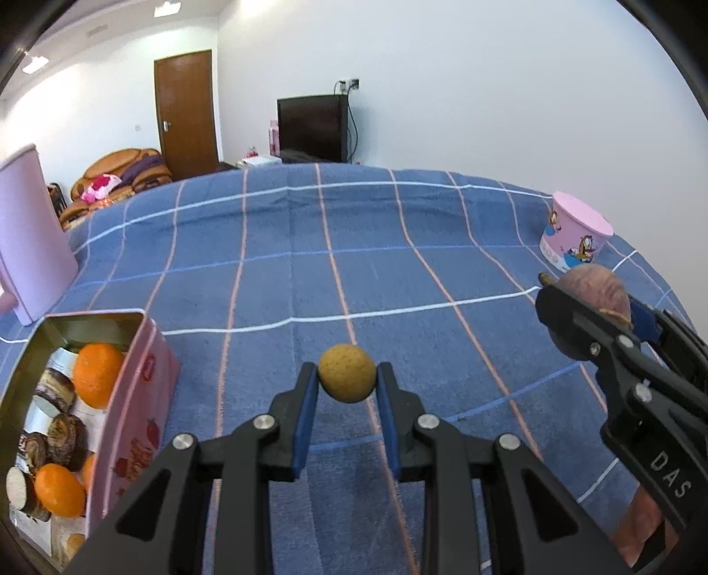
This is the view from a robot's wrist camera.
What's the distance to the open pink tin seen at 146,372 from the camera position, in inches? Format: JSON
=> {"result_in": 4.6}
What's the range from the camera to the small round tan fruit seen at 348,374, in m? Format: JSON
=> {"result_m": 0.107}
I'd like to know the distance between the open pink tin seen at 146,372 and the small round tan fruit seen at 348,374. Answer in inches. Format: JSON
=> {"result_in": 4.4}
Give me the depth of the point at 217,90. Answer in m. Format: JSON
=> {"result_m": 2.714}
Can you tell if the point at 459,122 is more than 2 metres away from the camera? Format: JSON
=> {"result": false}
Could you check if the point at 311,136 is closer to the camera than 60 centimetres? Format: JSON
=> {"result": false}
